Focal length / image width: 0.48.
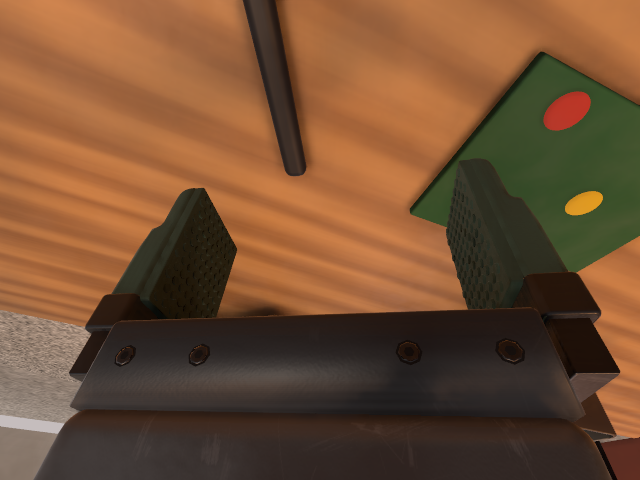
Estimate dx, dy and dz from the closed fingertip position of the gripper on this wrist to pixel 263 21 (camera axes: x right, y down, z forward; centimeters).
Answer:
(-3.5, -10.9, 4.4)

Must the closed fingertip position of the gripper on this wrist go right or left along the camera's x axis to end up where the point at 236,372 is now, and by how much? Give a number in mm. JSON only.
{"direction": "left", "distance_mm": 21}

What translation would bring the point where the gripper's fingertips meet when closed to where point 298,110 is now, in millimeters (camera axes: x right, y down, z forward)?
(-20, -80, 94)

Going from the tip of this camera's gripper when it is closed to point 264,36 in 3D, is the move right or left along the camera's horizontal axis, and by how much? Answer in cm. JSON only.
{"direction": "left", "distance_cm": 3.6}

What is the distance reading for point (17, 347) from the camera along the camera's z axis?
2.600 meters

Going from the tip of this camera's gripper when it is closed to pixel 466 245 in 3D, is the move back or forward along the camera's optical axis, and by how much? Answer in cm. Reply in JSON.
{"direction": "back", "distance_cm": 2.5}

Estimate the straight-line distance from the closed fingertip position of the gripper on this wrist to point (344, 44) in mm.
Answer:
125

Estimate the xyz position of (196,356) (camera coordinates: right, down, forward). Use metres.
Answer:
(-0.026, 0.025, 0.066)

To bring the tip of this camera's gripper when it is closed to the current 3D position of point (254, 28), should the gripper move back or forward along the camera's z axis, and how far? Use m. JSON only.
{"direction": "forward", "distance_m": 0.047}

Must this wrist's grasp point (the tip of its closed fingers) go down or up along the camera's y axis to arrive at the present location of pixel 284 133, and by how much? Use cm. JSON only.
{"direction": "up", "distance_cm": 6.4}

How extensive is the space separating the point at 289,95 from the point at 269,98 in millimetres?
13

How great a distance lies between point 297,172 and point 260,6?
10.7 cm

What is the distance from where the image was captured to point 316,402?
0.057m

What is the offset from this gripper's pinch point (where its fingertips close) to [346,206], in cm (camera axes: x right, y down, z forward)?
(2.0, -1.9, 15.8)

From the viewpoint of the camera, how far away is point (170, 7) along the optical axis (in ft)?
0.603

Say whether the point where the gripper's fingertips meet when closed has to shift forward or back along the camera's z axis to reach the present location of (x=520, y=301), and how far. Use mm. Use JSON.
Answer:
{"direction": "back", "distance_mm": 55}

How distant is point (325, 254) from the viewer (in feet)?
1.117

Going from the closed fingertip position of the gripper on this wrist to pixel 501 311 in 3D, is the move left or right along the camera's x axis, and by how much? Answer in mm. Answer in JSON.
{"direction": "right", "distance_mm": 32}

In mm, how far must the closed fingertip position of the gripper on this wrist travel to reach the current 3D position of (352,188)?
148

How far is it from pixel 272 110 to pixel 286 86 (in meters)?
0.019
